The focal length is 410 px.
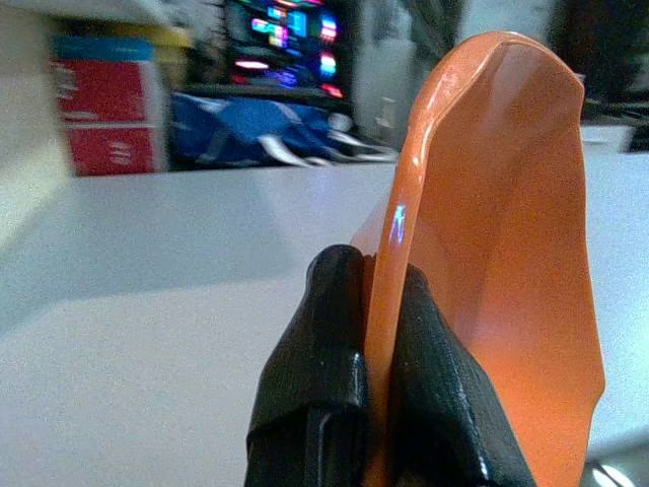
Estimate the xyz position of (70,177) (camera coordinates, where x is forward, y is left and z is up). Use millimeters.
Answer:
(743, 470, 121)

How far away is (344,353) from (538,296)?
16.3cm

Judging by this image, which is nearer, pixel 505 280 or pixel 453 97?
pixel 453 97

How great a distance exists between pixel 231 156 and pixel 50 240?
0.452 meters

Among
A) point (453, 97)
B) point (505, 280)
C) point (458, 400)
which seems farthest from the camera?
point (505, 280)

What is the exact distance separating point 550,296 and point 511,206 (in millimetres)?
48

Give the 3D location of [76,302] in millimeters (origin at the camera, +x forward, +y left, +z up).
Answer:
(390, 241, -56)

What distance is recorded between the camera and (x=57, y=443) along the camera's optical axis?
0.817 ft

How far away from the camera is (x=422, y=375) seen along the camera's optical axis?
5.9 cm

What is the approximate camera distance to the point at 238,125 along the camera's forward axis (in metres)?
0.877

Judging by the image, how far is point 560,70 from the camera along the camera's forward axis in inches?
5.31

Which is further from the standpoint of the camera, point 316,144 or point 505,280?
point 316,144

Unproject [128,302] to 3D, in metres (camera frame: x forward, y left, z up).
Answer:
(0.391, 0.191, -0.056)

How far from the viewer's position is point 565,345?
7.54 inches

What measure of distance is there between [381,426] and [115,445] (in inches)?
9.83

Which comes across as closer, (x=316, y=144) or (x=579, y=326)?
(x=579, y=326)

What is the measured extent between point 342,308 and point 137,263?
452 mm

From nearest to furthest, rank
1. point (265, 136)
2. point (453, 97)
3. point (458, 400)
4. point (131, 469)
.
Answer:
point (458, 400)
point (453, 97)
point (131, 469)
point (265, 136)

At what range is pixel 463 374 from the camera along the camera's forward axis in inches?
2.37

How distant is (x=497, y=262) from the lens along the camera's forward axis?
0.189 m

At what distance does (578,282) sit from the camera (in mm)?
190

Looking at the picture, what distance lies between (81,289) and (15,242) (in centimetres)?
16.7

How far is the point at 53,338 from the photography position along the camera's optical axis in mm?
341
